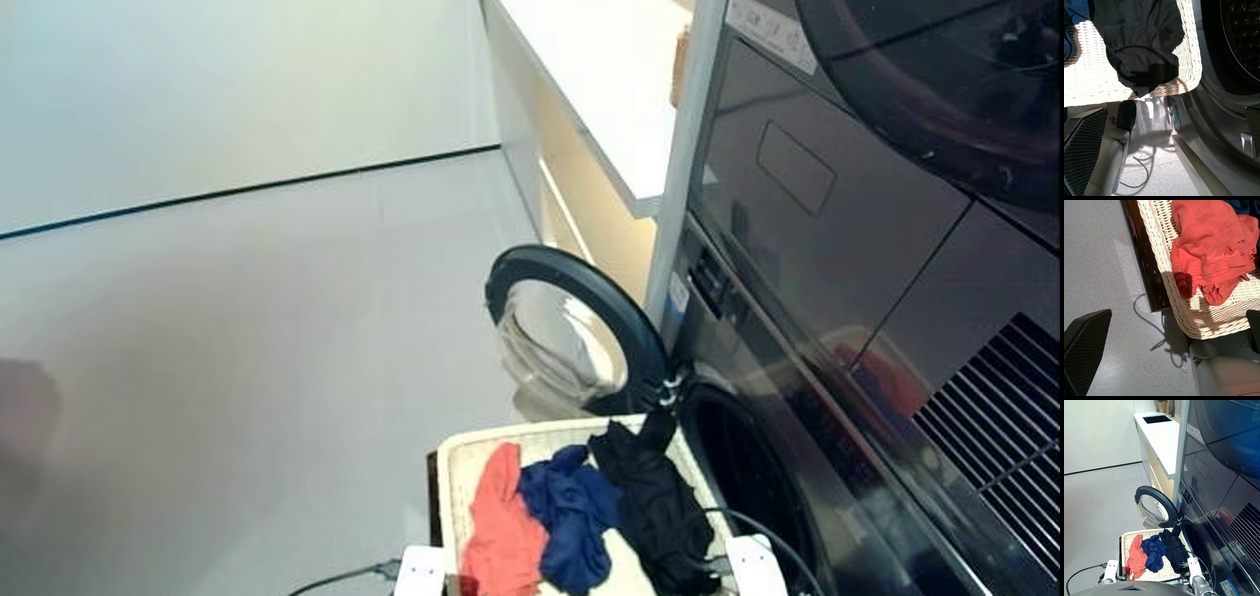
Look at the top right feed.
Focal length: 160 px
Is the distance from the camera to the point at 1157,92 greater than the distance to the point at 1064,144? Return a boolean.
true
What's the depth of the black garment at 1142,49 in this frame? (Unit: mm) Tell me briefly.
Looks like 265 mm.
the depth at the point at 1184,80? (Unit: mm) Answer in a sentence.
It's roughly 274 mm from the lens.
